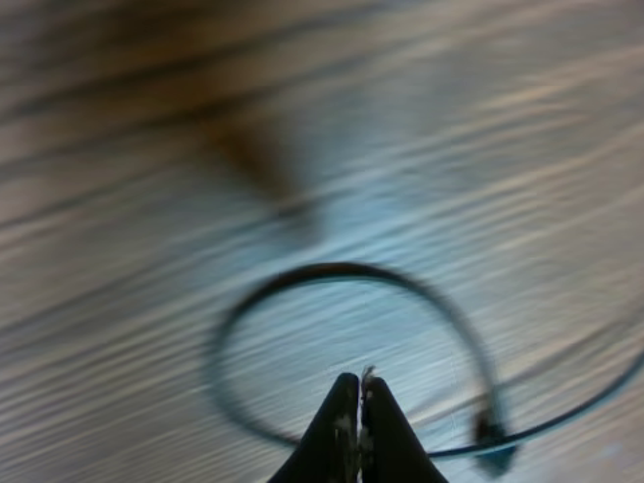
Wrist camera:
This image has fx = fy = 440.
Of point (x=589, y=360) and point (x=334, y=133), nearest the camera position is point (x=334, y=133).
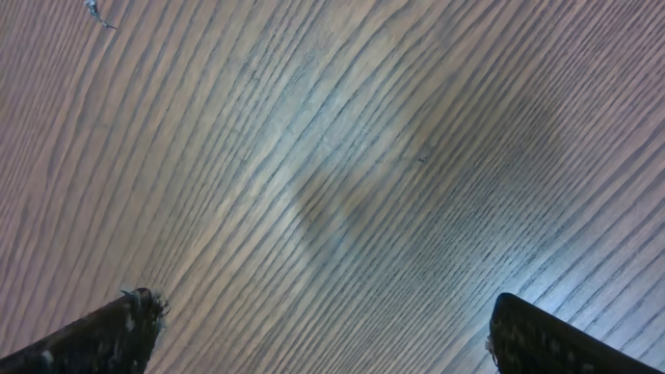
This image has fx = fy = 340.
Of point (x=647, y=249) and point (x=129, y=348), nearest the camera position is point (x=129, y=348).
